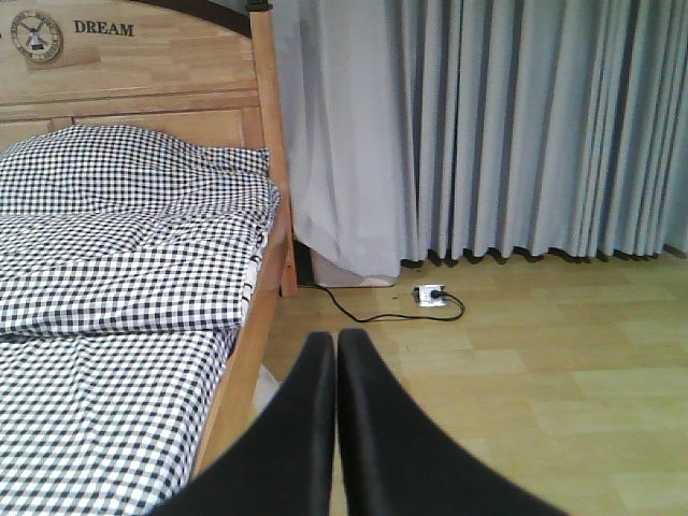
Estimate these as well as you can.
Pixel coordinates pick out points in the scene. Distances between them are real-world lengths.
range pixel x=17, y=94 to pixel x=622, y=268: 2.29m
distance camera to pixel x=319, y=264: 2.05m
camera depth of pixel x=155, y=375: 0.88m
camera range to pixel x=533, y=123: 2.03m
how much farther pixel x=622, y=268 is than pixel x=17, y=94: 0.36m
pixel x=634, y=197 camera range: 2.08m
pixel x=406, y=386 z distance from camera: 1.55m
